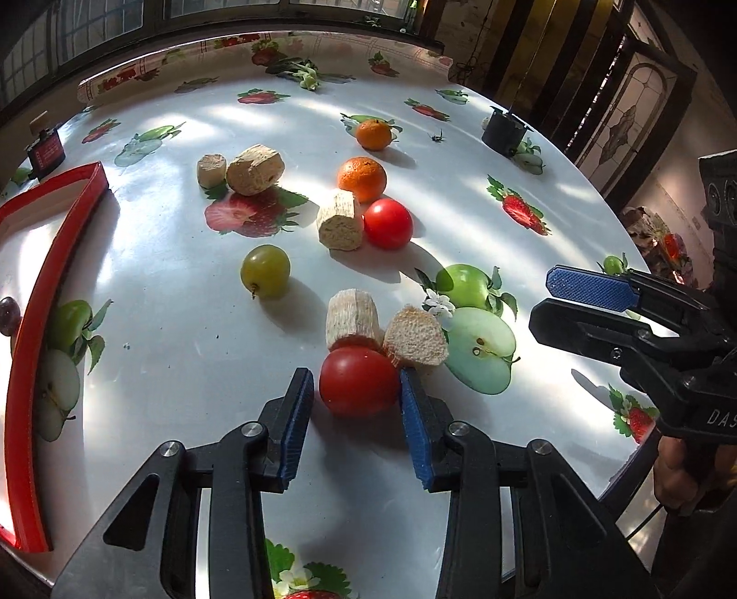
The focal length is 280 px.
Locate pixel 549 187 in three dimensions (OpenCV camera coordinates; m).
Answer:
(0.290, -0.171, 0.323)

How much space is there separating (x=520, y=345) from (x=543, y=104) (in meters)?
1.538

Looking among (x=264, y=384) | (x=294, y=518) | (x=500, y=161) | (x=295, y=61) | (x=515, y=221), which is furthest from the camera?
(x=295, y=61)

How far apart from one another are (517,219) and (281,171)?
0.229m

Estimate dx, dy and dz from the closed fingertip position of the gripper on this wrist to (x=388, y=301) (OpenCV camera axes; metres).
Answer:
(0.020, -0.035, 0.032)

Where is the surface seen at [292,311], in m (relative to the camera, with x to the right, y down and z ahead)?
(-0.033, 0.005, 0.148)

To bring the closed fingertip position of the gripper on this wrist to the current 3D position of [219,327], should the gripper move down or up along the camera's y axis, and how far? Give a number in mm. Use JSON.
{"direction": "up", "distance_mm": 22}

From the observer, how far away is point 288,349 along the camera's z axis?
0.137 metres

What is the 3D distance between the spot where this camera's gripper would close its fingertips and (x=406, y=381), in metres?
0.031

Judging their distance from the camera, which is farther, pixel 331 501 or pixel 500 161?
pixel 500 161

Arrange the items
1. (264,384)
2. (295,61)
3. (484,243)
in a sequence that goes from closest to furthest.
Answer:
(264,384), (484,243), (295,61)

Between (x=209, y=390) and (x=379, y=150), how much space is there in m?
0.262

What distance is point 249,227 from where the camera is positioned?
17.5 cm

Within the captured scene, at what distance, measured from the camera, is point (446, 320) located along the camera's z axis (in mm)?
164

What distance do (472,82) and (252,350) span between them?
168.0 cm

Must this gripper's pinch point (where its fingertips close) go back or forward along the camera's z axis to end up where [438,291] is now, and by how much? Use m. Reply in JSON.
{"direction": "forward", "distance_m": 0.044}

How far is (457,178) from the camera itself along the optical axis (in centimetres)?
26.1

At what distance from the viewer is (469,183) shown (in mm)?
262

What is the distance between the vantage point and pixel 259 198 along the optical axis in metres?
0.191

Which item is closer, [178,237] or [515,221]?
[178,237]

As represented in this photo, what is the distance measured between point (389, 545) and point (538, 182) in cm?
44.8

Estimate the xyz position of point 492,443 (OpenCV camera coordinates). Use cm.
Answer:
(4.0, 4.1, 6.8)

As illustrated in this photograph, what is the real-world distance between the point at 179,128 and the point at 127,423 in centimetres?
31.6

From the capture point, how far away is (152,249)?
151 mm

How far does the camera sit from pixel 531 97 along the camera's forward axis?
0.904 metres

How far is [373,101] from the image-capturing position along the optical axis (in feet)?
1.175

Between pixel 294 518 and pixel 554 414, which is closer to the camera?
pixel 294 518
